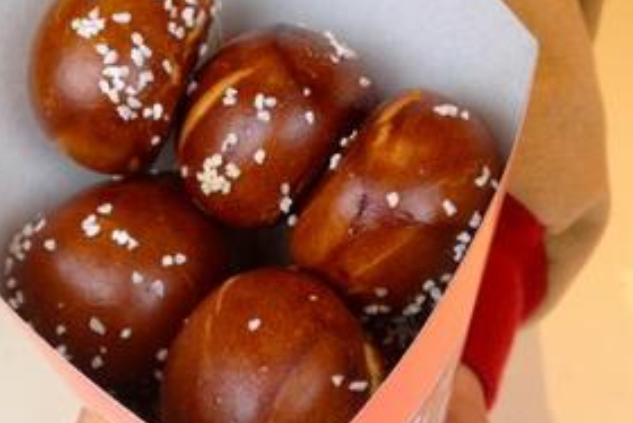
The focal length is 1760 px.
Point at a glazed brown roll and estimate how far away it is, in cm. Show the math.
Location: (116, 277)
Endpoints: (48, 340), (191, 204)
Size in pixels = sqrt((191 - 48)^2 + (340 - 204)^2) = 197 px
Actual size: about 4.5 cm
Distance from the camera = focal length * actual size / size in pixels = 1760 * 4.5 / 197 = 40.2 cm
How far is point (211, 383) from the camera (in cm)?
37.5
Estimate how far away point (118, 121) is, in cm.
40.5
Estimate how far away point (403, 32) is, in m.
0.42
